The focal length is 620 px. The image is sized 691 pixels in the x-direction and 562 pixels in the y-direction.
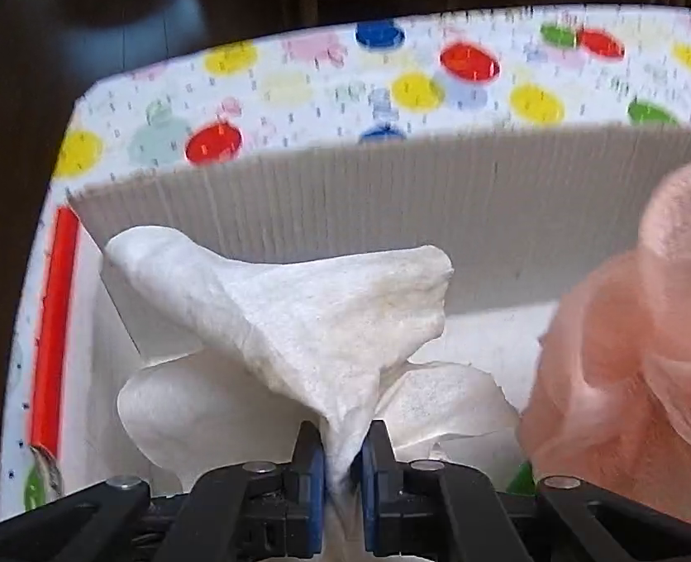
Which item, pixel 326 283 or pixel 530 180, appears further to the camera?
pixel 530 180

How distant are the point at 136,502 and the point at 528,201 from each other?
0.201 m

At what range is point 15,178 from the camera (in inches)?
56.86

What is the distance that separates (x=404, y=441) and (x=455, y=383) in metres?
0.021

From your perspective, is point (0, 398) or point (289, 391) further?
point (0, 398)

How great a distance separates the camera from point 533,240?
0.263 meters

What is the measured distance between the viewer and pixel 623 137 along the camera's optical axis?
8.85 inches

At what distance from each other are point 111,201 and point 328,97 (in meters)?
0.231

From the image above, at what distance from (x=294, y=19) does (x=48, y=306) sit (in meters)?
1.713

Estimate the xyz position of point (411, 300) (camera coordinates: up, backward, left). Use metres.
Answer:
(-0.005, -0.163, -0.017)

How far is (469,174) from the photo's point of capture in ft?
0.756

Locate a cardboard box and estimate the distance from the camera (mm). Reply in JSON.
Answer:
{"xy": [430, 184], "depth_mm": 231}

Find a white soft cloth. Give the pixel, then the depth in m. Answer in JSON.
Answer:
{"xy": [314, 316], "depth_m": 0.152}

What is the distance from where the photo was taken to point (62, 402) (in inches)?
6.44

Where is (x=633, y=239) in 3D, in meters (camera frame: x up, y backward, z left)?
(0.020, -0.273, -0.137)

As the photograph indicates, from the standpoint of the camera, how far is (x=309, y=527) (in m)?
0.102

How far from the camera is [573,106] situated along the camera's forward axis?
0.403 m

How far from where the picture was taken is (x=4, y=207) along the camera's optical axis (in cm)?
138.1

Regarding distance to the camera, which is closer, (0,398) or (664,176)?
(664,176)
